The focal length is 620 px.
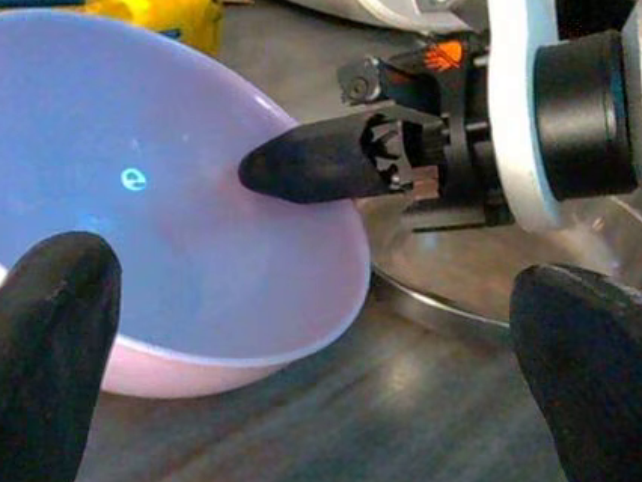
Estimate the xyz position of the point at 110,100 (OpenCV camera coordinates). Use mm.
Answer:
(-81, -55, 231)

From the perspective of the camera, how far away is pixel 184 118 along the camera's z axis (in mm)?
249

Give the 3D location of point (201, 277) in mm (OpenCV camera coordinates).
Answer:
(-45, 14, 227)

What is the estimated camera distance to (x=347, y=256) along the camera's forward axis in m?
0.215

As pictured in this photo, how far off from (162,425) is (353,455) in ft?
0.198

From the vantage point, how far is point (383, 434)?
0.201 metres

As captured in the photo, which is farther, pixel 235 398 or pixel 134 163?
pixel 134 163

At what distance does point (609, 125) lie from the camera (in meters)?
0.166

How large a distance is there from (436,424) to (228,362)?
0.094 meters

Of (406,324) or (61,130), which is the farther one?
(406,324)

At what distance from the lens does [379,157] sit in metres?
0.201

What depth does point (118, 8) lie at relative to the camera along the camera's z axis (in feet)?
1.287

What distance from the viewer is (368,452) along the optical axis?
0.637 ft

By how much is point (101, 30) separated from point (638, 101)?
17.8 cm

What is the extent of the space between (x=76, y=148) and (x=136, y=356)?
0.373 ft

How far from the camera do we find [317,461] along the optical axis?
187mm

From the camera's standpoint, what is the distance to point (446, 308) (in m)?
0.223

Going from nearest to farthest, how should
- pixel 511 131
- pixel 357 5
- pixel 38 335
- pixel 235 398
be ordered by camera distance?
pixel 38 335, pixel 511 131, pixel 235 398, pixel 357 5

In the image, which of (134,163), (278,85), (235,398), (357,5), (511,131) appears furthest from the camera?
(357,5)

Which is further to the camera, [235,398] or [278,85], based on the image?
[278,85]

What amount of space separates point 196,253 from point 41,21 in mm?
98

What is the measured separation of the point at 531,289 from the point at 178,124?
0.184 m

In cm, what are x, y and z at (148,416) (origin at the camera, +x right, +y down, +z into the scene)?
(-5.4, 5.5, 18.9)
